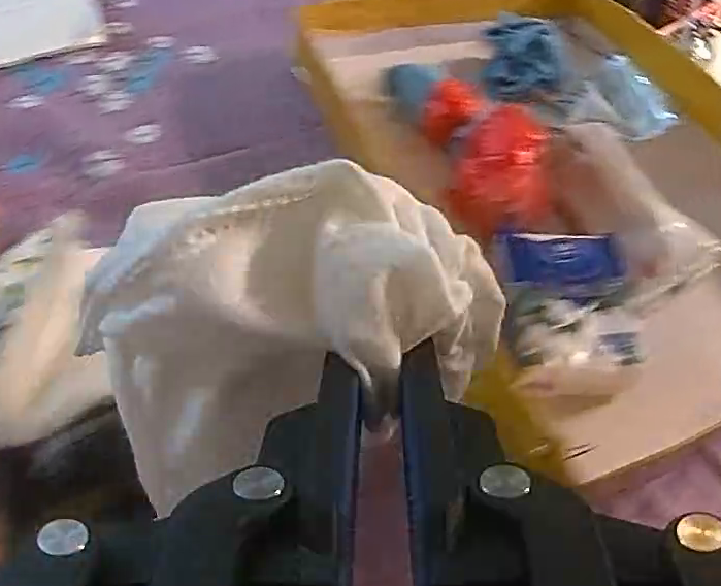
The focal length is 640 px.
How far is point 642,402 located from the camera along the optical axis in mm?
243

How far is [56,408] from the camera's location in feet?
0.545

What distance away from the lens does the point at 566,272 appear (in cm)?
25.3

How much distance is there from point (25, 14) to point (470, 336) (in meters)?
0.430

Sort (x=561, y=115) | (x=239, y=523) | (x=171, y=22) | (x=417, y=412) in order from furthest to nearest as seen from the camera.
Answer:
(x=171, y=22), (x=561, y=115), (x=417, y=412), (x=239, y=523)

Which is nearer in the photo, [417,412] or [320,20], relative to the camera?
[417,412]

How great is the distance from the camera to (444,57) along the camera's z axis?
0.386 meters

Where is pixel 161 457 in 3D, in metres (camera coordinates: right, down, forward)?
(-0.041, 0.035, 0.126)

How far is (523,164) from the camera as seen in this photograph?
0.915ft

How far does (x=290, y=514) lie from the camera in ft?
0.262

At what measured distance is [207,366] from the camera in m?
0.117

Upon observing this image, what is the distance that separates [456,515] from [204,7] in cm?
44.2

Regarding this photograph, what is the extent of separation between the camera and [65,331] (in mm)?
185

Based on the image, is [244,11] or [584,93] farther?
[244,11]

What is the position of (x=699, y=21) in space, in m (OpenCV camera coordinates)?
(1.282, -0.978, 1.974)

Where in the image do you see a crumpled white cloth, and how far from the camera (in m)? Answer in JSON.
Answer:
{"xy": [280, 281], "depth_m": 0.119}

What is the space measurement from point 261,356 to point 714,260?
0.265 m

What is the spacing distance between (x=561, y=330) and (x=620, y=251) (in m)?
0.061
